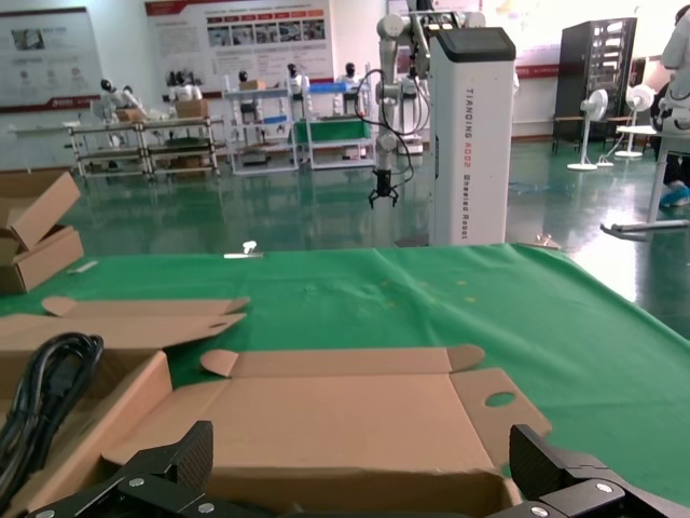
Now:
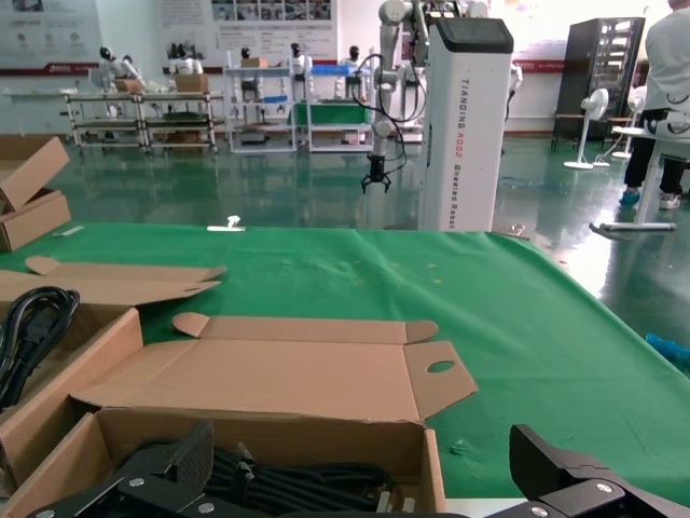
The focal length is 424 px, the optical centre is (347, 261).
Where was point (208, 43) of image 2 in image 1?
[206, 69]
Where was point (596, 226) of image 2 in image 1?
[607, 227]
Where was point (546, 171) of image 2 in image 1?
[549, 174]
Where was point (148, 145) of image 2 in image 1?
[151, 172]
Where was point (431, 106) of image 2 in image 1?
[436, 117]
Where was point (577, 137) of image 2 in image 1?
[577, 139]
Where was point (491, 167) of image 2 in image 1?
[500, 175]
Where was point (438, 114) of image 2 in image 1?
[444, 126]
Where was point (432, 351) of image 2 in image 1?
[484, 380]
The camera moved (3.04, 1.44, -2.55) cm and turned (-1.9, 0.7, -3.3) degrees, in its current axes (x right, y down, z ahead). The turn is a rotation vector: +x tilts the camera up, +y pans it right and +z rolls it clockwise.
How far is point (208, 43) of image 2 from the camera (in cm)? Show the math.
In image 1: (206, 69)
Lens distortion: small
Corrected for the turn = (206, 69) rotated by (1.9, -0.7, 3.3) degrees = (210, 43)
Shift in x = 210 - 208 = 2 px, too small to triangulate
Estimated depth ~ 623.8 cm
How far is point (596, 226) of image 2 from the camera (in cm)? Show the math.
In image 1: (607, 227)
Lens distortion: small
Corrected for the turn = (607, 227) rotated by (1.9, -0.7, 3.3) degrees = (603, 228)
Shift in x = 603 - 596 = 7 px, too small to triangulate
Estimated depth ~ 293.6 cm
